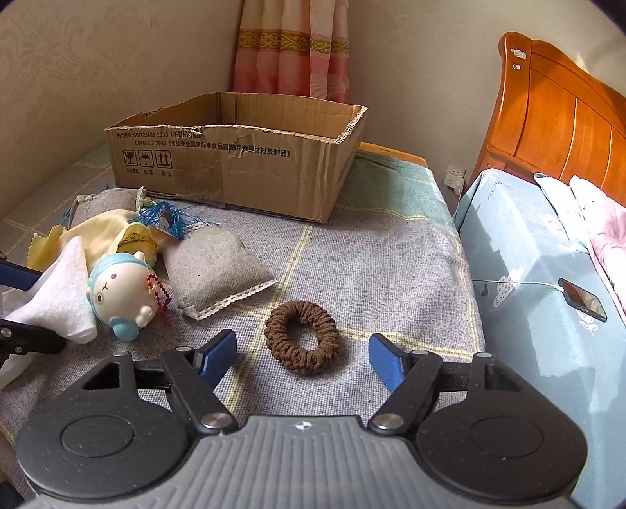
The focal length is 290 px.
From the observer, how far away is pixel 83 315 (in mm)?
140

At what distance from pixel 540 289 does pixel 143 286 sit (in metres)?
0.653

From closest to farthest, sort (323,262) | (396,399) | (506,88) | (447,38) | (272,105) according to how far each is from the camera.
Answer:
1. (396,399)
2. (323,262)
3. (272,105)
4. (506,88)
5. (447,38)

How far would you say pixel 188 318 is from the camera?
172 mm

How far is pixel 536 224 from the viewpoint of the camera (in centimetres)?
60.1

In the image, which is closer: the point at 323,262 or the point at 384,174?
the point at 323,262

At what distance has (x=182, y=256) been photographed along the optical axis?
192 mm

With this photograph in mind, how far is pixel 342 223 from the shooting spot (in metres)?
0.259

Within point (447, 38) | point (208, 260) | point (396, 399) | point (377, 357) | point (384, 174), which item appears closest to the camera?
point (396, 399)

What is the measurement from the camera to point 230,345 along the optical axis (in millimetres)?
131

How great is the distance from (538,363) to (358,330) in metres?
0.480

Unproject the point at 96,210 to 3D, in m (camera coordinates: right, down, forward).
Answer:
(-0.181, -0.051, 0.204)

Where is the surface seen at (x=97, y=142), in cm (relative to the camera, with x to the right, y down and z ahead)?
(-37.6, -23.0, 39.6)

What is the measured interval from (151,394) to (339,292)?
5.41 inches

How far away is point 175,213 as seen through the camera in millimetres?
221

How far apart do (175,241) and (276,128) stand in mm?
313

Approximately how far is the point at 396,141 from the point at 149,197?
1.122 meters

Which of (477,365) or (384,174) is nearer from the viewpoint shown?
(477,365)

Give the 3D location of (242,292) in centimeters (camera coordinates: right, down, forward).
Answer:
(-3.9, 1.5, 18.3)

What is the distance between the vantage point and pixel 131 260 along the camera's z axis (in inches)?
5.73

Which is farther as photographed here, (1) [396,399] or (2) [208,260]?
(2) [208,260]

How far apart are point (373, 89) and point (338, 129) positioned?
822mm

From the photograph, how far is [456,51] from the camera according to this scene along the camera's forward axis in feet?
2.607
